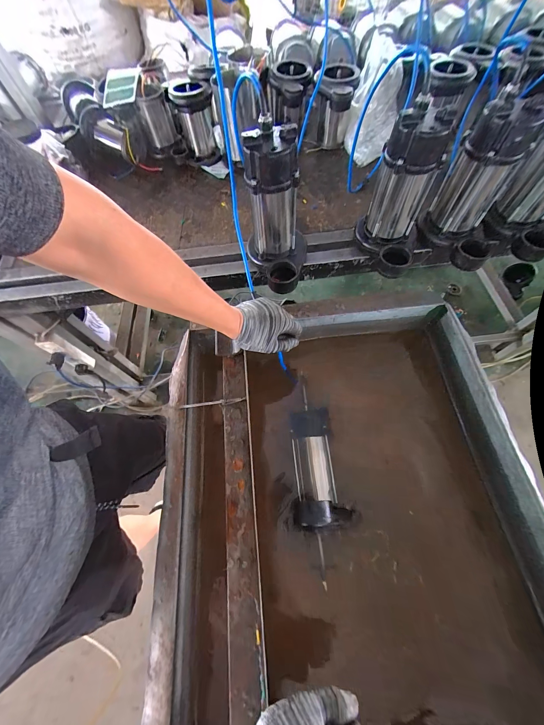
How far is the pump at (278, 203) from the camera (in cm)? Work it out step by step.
Edge pixels: (269, 115), (277, 294)
Actual size ≈ 33.9 cm
Size in pixels = √((277 − 269)² + (294 − 115)²) = 179 px
Focal length ≈ 260 px
Distance = focal length × actual size ÷ size in pixels = 260 × 33.9 ÷ 179 = 49.2 cm
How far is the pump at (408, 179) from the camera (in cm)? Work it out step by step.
Edge pixels: (456, 57), (380, 272)
Actual size ≈ 44.5 cm
Size in pixels = √((456 − 380)² + (272 − 57)²) = 228 px
Distance = focal length × actual size ÷ size in pixels = 260 × 44.5 ÷ 228 = 50.7 cm
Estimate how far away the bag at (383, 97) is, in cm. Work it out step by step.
Edge pixels: (394, 43), (356, 165)
Actual size ≈ 35.9 cm
Size in pixels = √((394 − 356)² + (165 − 43)²) = 128 px
Distance = focal length × actual size ÷ size in pixels = 260 × 35.9 ÷ 128 = 72.9 cm
